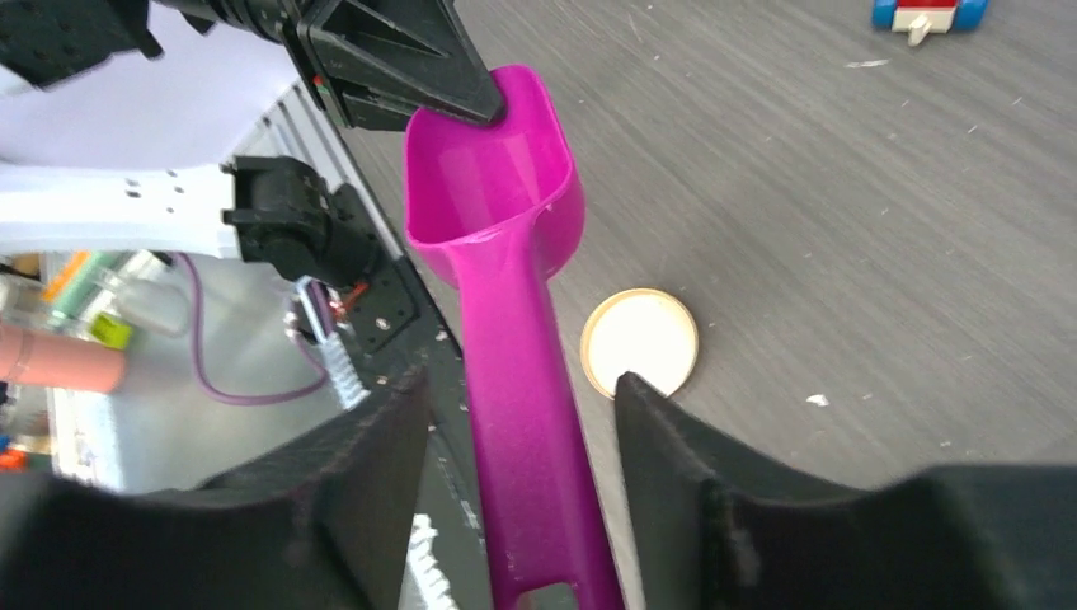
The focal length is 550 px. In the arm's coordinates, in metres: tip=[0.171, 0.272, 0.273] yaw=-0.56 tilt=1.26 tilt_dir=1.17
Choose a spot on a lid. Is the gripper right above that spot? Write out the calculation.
Lid: at (640, 336)
Going straight down, the gripper lands at: (520, 378)
Error right in the image ~ -0.031 m, after correcting for the viewing angle (in raw pixels, the point is right of the landing spot)
Error up in the image ~ 0.088 m
Image right, in the arm's axes = (cos(yaw), sin(yaw)) = (cos(-0.56), sin(-0.56)) = (0.847, -0.531)
Image up, in the arm's axes = (-sin(yaw), cos(yaw)) = (0.531, 0.847)
Move = error right * image right + error up * image up = -0.031 * (0.847, -0.531) + 0.088 * (0.531, 0.847) = (0.020, 0.091) m
Goal = tip + move = (0.171, 0.272) + (0.020, 0.091) = (0.191, 0.363) m
Length of the move = sqrt(0.020**2 + 0.091**2) = 0.093 m
Lined up (within 0.02 m)? 0.093 >= 0.02, so no
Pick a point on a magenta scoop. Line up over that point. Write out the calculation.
Magenta scoop: at (492, 178)
Going straight down, the gripper lands at: (520, 378)
Error right in the image ~ -0.026 m
Error up in the image ~ 0.087 m
Image right, in the arm's axes = (cos(yaw), sin(yaw)) = (cos(-0.56), sin(-0.56)) = (0.847, -0.531)
Image up, in the arm's axes = (-sin(yaw), cos(yaw)) = (0.531, 0.847)
Move = error right * image right + error up * image up = -0.026 * (0.847, -0.531) + 0.087 * (0.531, 0.847) = (0.024, 0.087) m
Goal = tip + move = (0.171, 0.272) + (0.024, 0.087) = (0.195, 0.359) m
Length of the move = sqrt(0.024**2 + 0.087**2) = 0.090 m
Lined up before moving (within 0.02 m)? 0.090 >= 0.02, so no
